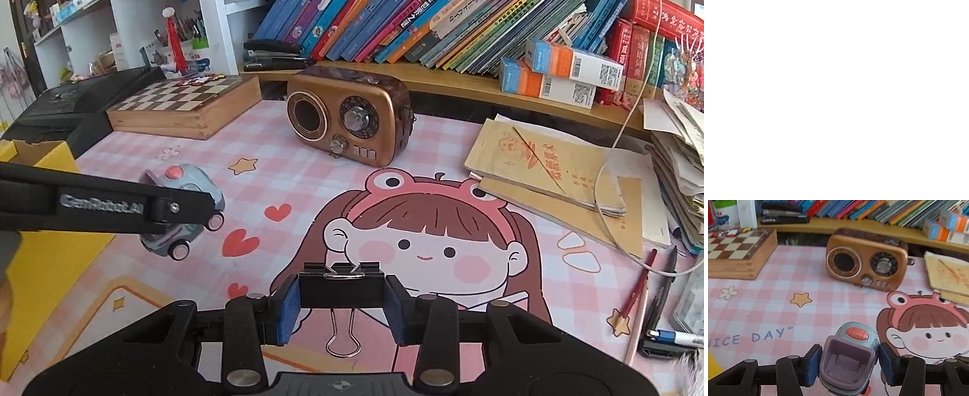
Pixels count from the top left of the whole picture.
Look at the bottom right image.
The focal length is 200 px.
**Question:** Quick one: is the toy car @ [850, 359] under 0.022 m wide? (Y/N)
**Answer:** N.

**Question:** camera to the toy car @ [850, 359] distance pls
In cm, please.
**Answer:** That's 13.3 cm.

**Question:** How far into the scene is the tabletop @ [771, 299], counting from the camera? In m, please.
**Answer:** I'd say 0.314 m.

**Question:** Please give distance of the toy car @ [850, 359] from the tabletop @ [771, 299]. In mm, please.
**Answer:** It comes to 228 mm.

